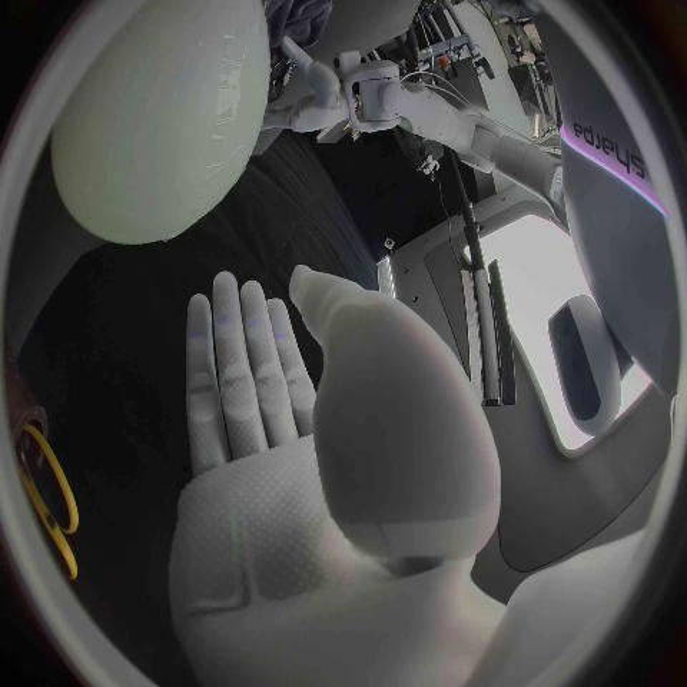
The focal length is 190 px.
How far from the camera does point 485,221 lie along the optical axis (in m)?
1.799

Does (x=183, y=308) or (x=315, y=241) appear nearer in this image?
(x=183, y=308)

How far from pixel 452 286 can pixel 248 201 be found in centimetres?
191.9

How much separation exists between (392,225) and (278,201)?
2.019 metres

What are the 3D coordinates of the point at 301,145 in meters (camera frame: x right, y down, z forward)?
(-0.451, -1.939, 1.873)

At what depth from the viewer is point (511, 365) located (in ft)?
1.319

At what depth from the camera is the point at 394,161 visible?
2.067 m

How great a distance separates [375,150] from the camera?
2042mm

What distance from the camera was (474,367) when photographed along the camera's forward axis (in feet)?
1.570

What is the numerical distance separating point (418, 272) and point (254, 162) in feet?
6.611

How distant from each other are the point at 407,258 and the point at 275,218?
2.034m

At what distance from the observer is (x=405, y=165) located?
2069 mm

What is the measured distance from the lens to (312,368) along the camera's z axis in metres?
1.011

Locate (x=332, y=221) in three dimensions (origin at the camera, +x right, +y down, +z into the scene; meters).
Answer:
(-0.057, -1.046, 1.921)

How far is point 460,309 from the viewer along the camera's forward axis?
5.262ft

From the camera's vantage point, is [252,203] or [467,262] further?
[467,262]

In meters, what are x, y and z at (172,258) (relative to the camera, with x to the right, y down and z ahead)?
(-0.559, -0.228, 0.484)

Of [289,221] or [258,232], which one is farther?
[289,221]

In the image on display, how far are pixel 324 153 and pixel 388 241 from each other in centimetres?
139.2

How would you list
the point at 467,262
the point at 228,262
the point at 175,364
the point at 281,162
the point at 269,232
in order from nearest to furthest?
the point at 175,364 < the point at 228,262 < the point at 269,232 < the point at 281,162 < the point at 467,262

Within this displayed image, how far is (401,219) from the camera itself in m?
2.541

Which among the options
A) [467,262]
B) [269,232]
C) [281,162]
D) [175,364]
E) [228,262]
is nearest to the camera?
[175,364]

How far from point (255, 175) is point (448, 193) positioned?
2500 mm
